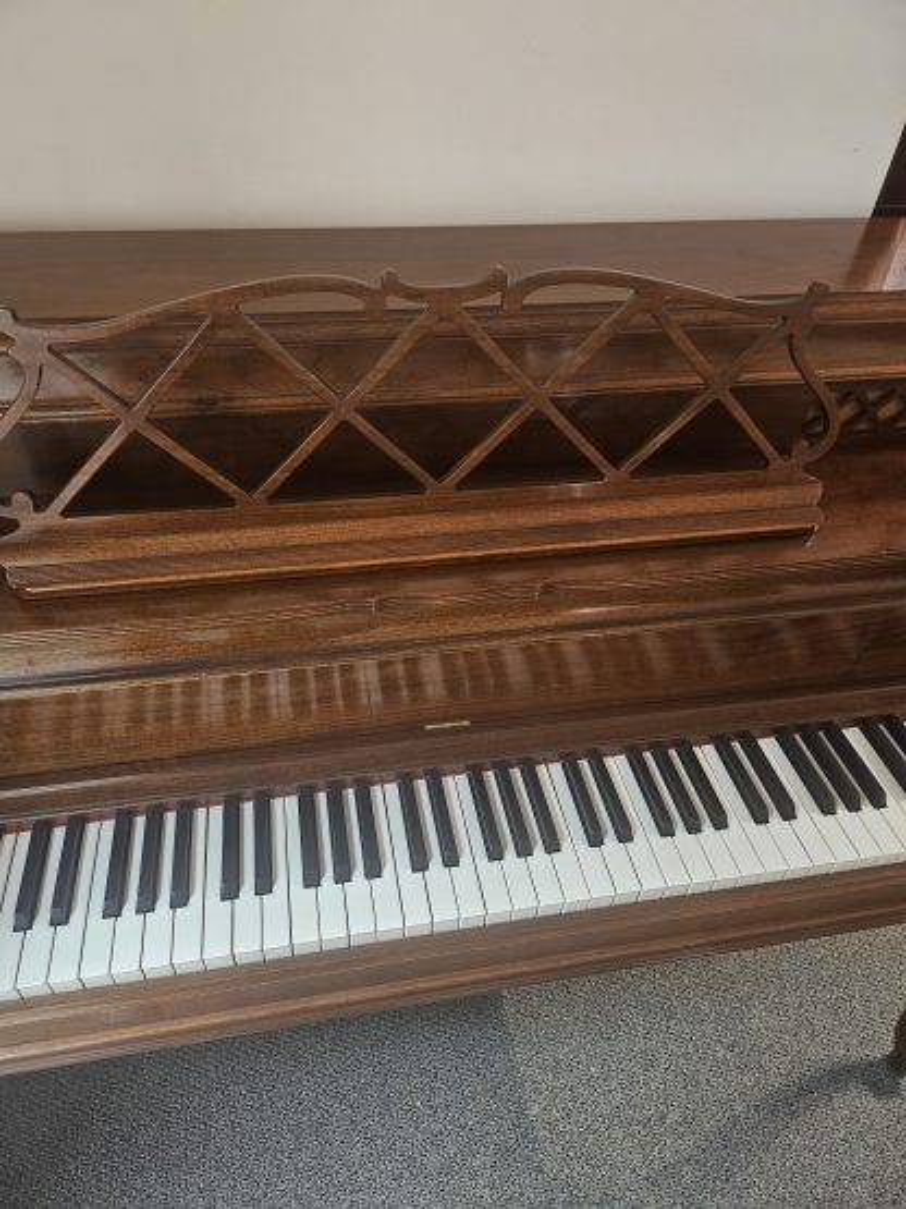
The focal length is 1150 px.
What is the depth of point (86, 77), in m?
0.96
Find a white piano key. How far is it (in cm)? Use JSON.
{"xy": [77, 920], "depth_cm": 87.1}
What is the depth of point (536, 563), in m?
0.93
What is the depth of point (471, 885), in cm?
91.5
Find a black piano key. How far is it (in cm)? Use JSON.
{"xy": [66, 872], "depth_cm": 87.9}
